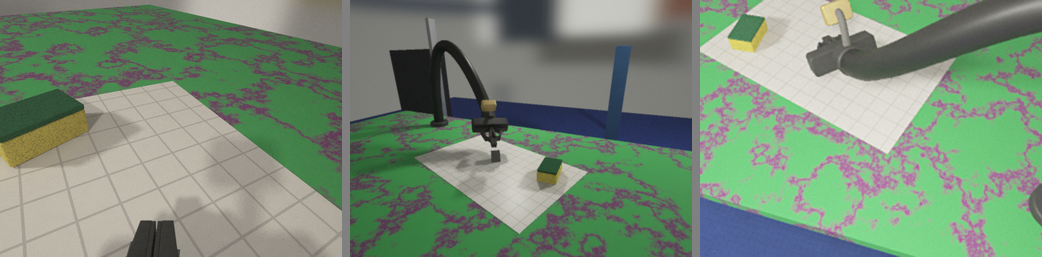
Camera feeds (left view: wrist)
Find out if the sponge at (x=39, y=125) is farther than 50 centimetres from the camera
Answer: No.
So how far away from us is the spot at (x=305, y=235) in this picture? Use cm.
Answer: I'd say 18.4 centimetres.
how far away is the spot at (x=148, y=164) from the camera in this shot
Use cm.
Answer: 23.8 centimetres.
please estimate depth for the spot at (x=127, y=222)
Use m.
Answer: Looks like 0.184 metres.
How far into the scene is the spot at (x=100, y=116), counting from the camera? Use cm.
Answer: That's 30.5 centimetres.
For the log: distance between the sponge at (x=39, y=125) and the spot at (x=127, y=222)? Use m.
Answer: Roughly 0.129 metres in a straight line.
